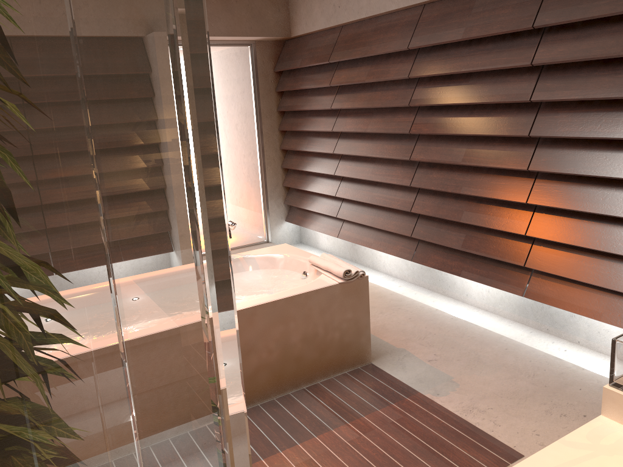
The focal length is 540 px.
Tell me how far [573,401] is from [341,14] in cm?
331

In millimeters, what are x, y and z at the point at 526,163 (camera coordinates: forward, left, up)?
(3050, -1216, 397)

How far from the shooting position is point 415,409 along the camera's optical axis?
97.6 inches

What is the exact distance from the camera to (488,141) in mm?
3323

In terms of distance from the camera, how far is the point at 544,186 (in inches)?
119

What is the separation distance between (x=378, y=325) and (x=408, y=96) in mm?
1610

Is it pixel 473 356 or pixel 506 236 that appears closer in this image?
pixel 473 356

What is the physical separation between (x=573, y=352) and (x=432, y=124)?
5.46 ft

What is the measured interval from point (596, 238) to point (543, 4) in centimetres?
126

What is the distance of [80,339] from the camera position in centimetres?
30

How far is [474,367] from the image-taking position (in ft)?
9.27

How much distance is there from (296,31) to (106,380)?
5.05 metres

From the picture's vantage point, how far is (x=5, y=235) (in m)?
0.28

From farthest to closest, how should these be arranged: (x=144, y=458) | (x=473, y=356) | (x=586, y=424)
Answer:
(x=473, y=356) → (x=586, y=424) → (x=144, y=458)

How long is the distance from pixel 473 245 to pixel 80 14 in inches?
136

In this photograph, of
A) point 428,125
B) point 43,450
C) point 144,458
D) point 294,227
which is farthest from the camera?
point 294,227

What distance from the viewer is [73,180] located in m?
0.29

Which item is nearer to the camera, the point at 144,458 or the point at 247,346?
the point at 144,458

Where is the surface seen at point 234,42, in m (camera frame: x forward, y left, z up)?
(5.06, 0.72, 1.79)

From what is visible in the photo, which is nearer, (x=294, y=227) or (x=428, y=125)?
(x=428, y=125)

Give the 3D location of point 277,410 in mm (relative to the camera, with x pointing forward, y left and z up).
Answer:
(2538, 162, -834)

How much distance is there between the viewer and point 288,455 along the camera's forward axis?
2209 mm

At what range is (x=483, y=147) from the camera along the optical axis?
3340 mm
